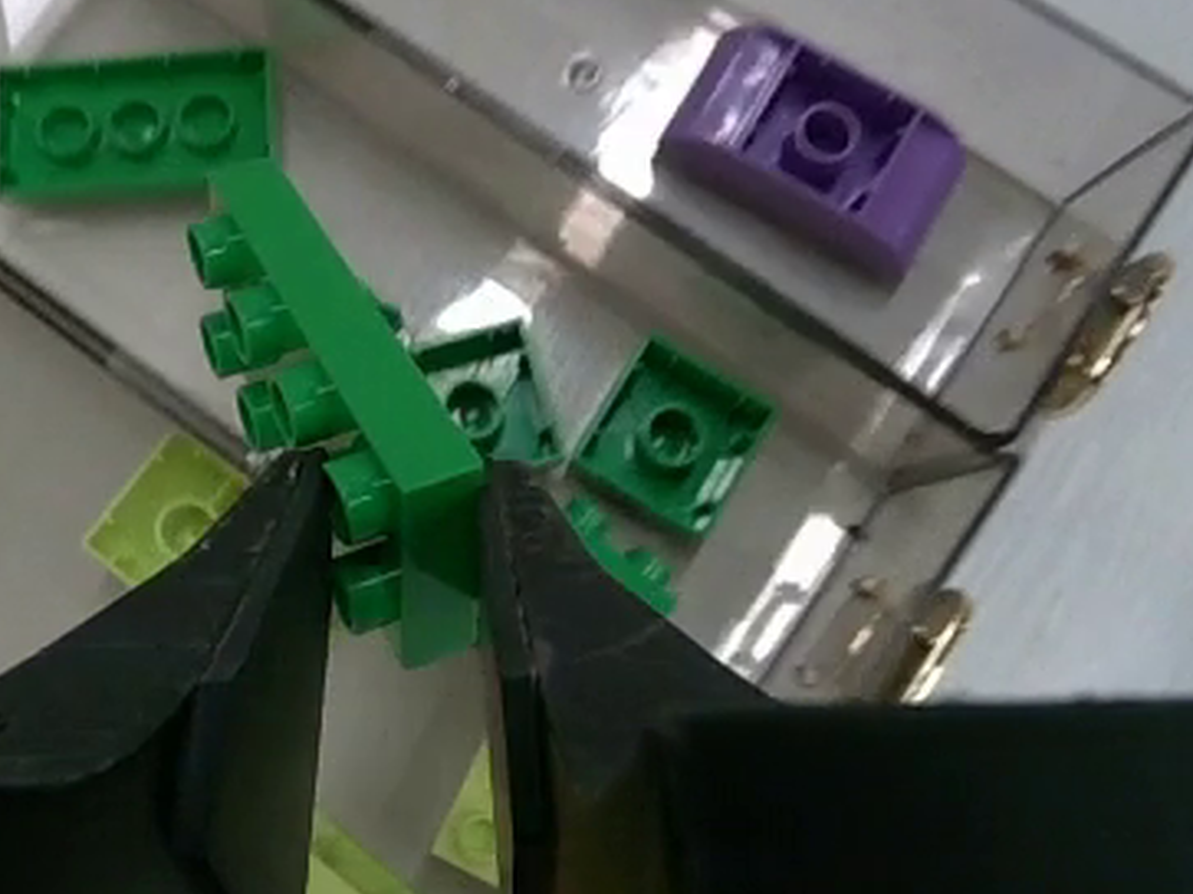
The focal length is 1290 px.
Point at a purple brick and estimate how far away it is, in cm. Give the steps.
Position in the image: (780, 129)
Edges: (698, 85), (938, 209)
Size in the image = √((938 − 698)² + (209 − 85)²) = 270 px
Real size ≈ 5.8 cm
Depth = focal length × real size ÷ size in the image = 1290 × 5.8 ÷ 270 = 27.7 cm
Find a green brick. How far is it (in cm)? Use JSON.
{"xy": [146, 123], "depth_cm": 29.5}
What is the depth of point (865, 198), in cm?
27.5
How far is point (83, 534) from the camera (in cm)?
28.6
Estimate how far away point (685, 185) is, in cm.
29.9
